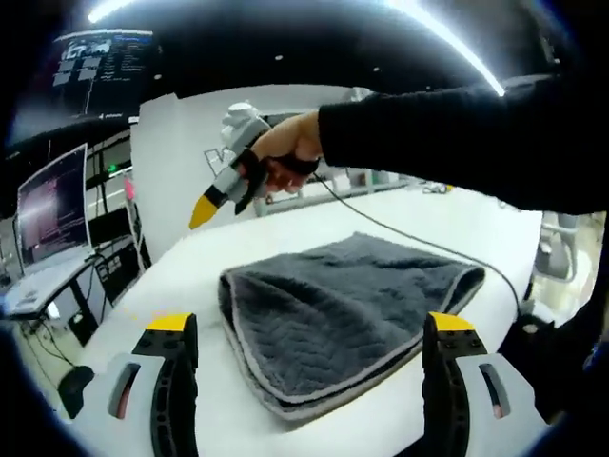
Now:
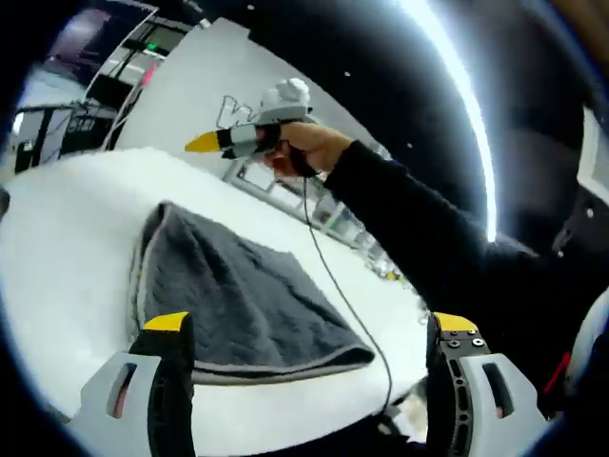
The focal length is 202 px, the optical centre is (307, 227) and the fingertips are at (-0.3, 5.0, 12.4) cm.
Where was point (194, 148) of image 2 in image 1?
[198, 221]
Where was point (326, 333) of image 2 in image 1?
[431, 280]
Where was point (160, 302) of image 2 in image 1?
[272, 357]
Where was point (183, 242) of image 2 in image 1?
[260, 293]
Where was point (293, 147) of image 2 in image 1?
[277, 157]
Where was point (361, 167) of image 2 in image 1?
[340, 126]
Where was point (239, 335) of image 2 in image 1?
[357, 338]
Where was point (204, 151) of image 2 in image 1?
[209, 218]
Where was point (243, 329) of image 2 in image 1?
[358, 331]
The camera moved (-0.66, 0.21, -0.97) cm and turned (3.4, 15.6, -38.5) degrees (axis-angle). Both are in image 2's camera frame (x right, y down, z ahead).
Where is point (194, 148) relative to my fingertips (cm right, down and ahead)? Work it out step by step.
Same point in image 1: (198, 221)
Lens distortion: too large to triangulate
Depth ≈ 22.9 cm
Right of the camera ≈ -15.5 cm
Down from the camera ≈ -10.9 cm
Offset = (right, down, depth) - fingertips = (-15.5, -10.9, 22.9) - (-0.3, 5.0, 12.4) = (-15.2, -15.9, 10.5) cm
Between the fingers? no
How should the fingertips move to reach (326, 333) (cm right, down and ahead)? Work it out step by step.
Same point in image 1: (431, 280)
Lens distortion: too large to triangulate
Depth ≈ 26.5 cm
Right of the camera ≈ 2.8 cm
Down from the camera ≈ 15.4 cm
Offset = (right, down, depth) - fingertips = (2.8, 15.4, 26.5) - (-0.3, 5.0, 12.4) = (3.1, 10.4, 14.1) cm
Between the fingers? no
